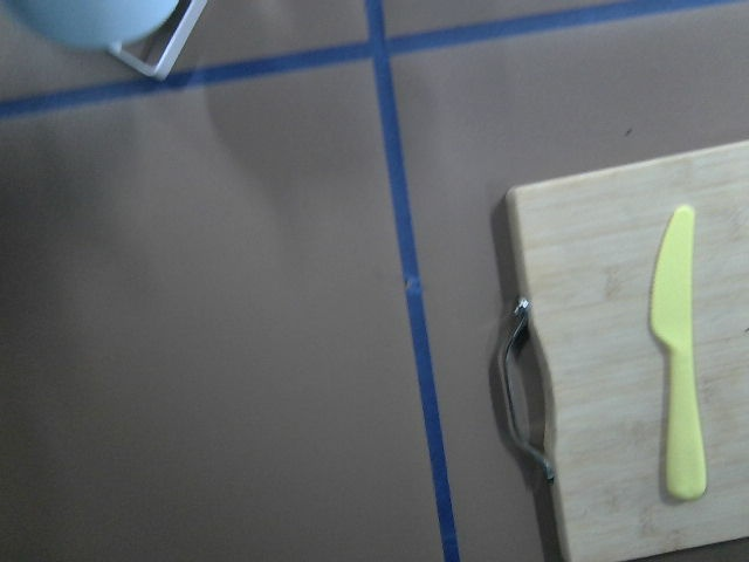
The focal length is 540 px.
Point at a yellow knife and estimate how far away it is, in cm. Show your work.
Location: (670, 299)
Endpoints: (670, 218), (683, 499)
Span in the image = sqrt((683 - 670)^2 + (499 - 218)^2) = 281 px
Actual span: about 16.6 cm
Distance = focal length * actual span / span in the image = 540 * 16.6 / 281 = 31.9 cm
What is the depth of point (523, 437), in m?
0.331
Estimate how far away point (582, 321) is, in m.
0.310
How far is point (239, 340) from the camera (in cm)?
32.0
